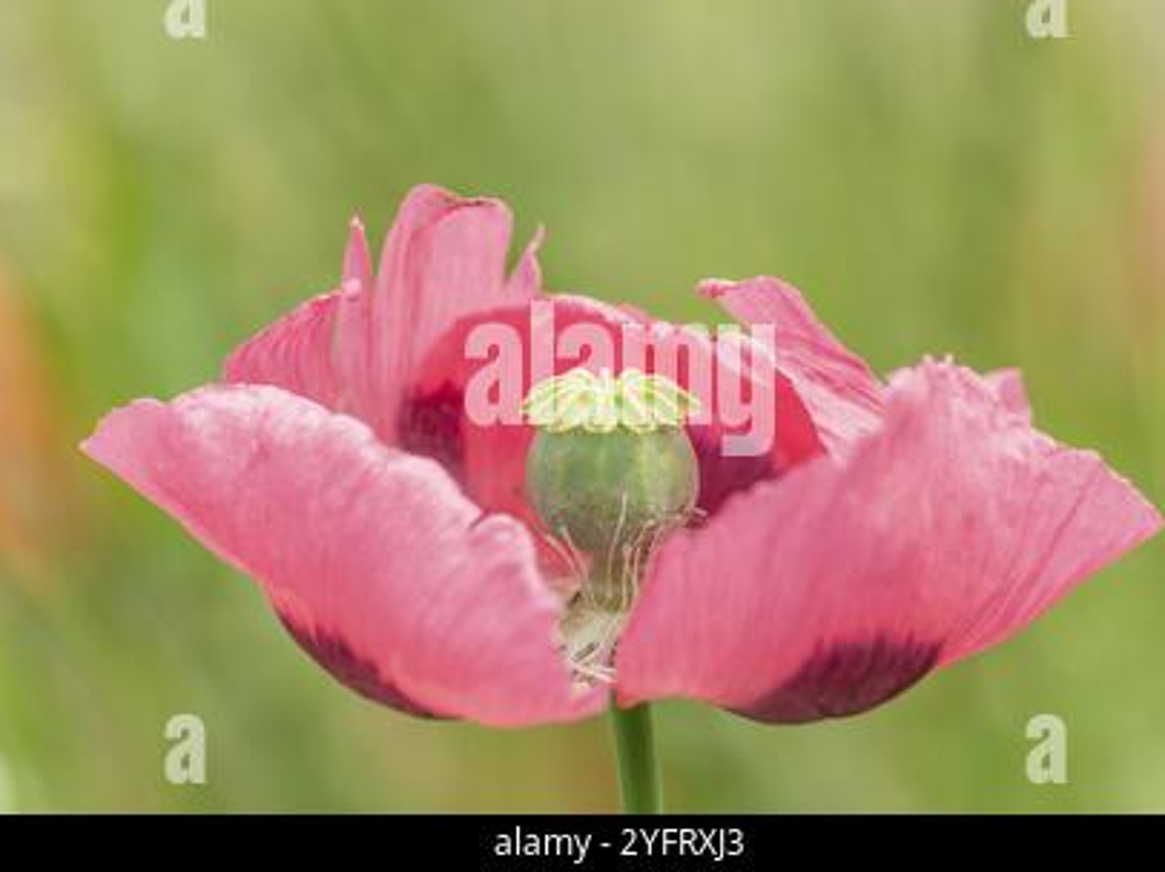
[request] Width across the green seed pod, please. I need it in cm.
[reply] 1.7 cm, roughly.
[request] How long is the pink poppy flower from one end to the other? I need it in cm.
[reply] About 9.8 cm.
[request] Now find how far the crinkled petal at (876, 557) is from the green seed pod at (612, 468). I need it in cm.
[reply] Roughly 4.0 cm in a straight line.
